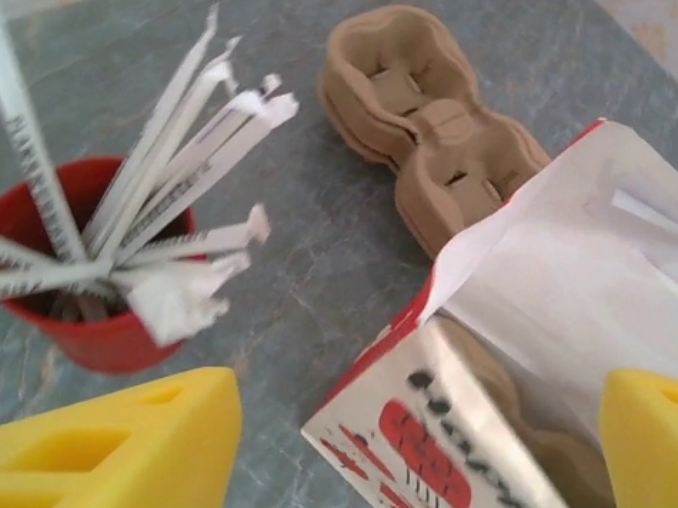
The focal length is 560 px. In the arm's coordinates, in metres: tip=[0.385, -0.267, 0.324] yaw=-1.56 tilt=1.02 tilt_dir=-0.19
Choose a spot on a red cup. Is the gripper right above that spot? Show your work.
Red cup: pixel (114, 344)
Where the gripper would land: (277, 487)
Offset right in the image: about -0.098 m
Offset up in the image: about 0.063 m
Image right, in the arm's axes = (cos(yaw), sin(yaw)) = (cos(-1.56), sin(-1.56)) = (0.011, -1.000)
Image up, in the arm's axes = (-sin(yaw), cos(yaw)) = (1.000, 0.011)
Move = offset right * image right + offset up * image up = -0.098 * (0.011, -1.000) + 0.063 * (1.000, 0.011) = (0.062, 0.099) m
Goal = tip + move = (0.385, -0.267) + (0.062, 0.099) = (0.447, -0.168) m
Length of the move = sqrt(0.062^2 + 0.099^2) = 0.117 m
Lined up (within 0.02 m)? 0.117 >= 0.02, so no
